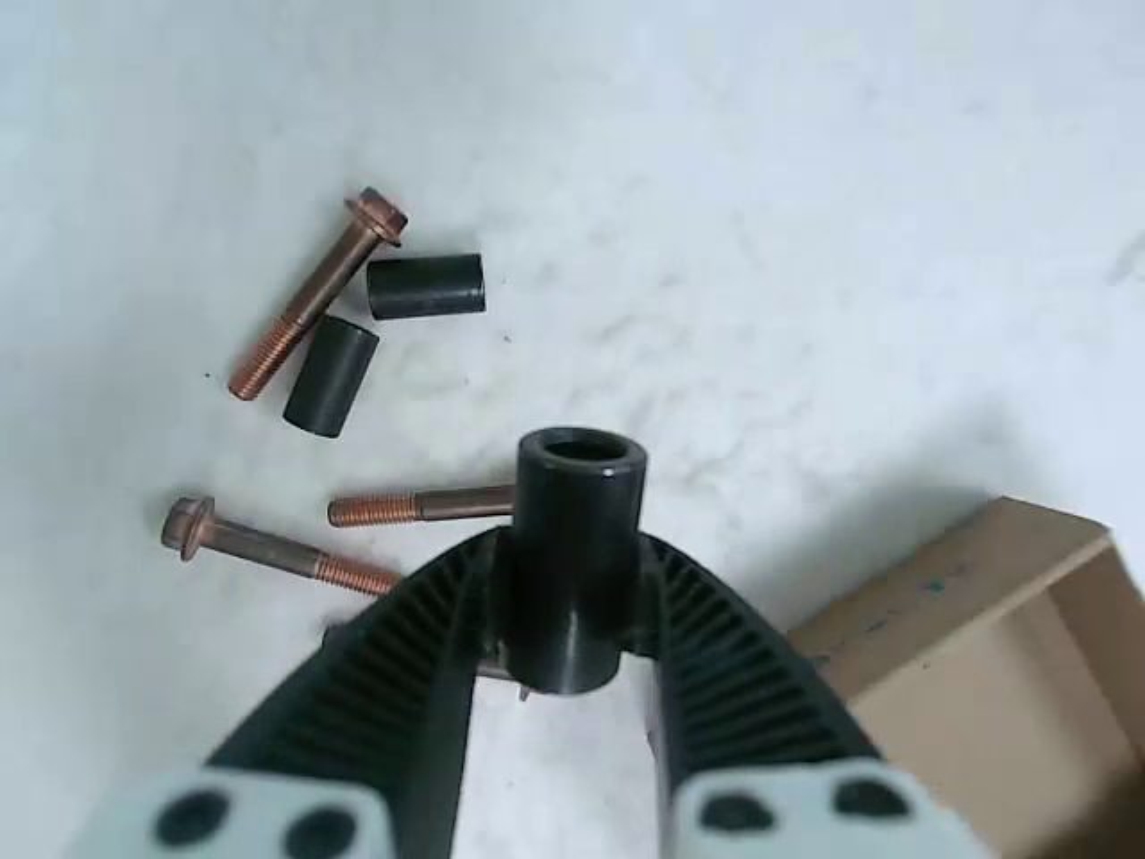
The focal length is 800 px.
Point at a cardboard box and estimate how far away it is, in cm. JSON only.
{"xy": [1002, 663], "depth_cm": 28.8}
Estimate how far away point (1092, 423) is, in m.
0.28
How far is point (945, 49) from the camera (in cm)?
25.8
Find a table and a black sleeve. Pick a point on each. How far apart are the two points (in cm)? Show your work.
Table: at (770, 215), depth: about 26.0 cm
Black sleeve: at (578, 475), depth: about 11.9 cm
Offset in the image plane: about 9.6 cm
Depth offset = 26.0 - 11.9 = 14.1 cm
Total distance = sqrt(offset in the image plane^2 + depth offset^2) = sqrt(9.6^2 + 14.1^2) = 17.1 cm
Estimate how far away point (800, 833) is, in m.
0.07
